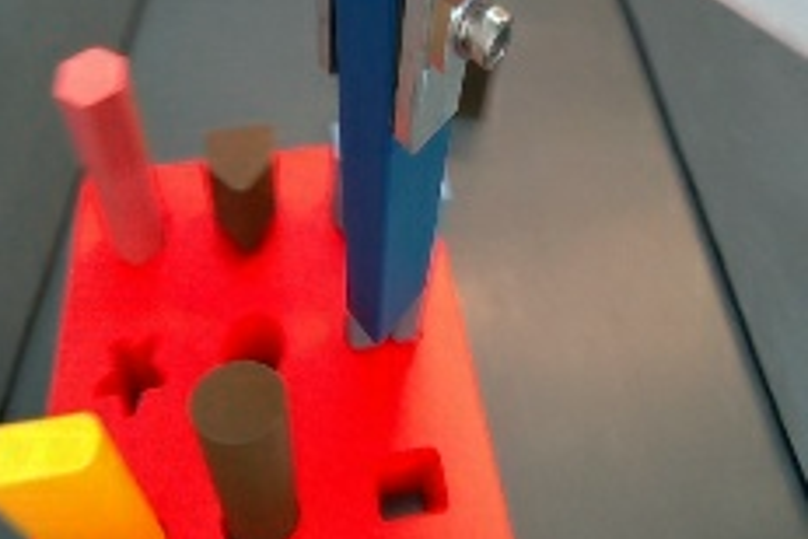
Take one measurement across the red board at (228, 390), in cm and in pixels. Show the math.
Actual size ≈ 22.8 cm
Opposite edges: (54, 390), (473, 390)
Size in pixels = 473 − 54 = 419 px
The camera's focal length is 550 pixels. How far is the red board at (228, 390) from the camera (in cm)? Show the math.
Distance from the camera = focal length × actual size / size in pixels = 550 × 22.8 / 419 = 29.9 cm
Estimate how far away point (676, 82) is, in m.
0.491
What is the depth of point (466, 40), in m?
0.110
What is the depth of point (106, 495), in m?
0.196
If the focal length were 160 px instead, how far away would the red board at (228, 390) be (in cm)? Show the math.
Distance from the camera = focal length × actual size / size in pixels = 160 × 22.8 / 419 = 8.7 cm
